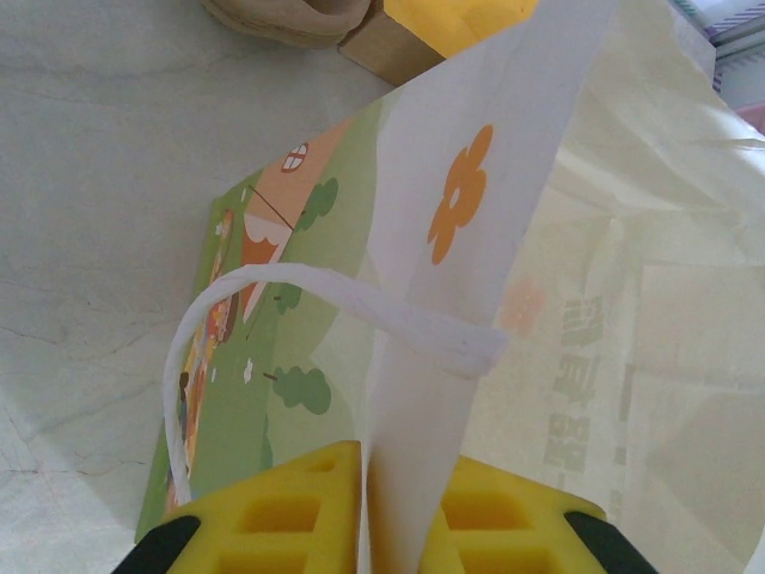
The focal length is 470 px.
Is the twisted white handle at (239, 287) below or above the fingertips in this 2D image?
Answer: above
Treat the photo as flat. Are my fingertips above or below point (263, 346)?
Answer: below
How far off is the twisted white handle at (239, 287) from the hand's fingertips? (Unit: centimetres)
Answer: 12.2 centimetres
